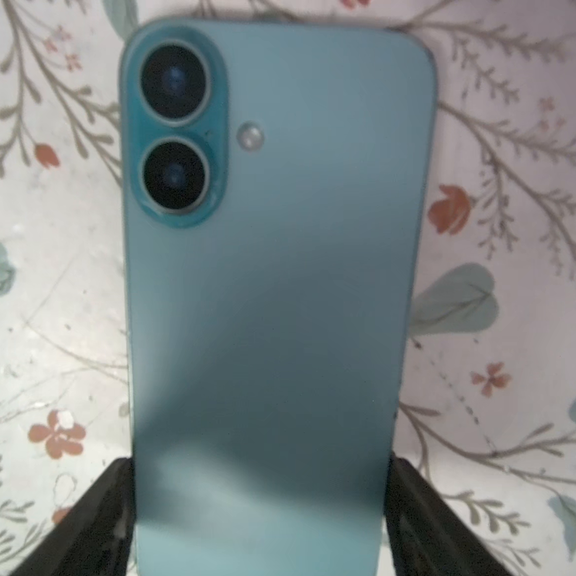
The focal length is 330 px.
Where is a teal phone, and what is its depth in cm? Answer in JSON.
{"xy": [279, 120], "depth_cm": 7.8}
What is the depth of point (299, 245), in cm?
8.3
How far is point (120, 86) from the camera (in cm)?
7.7
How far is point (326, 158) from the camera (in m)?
0.080
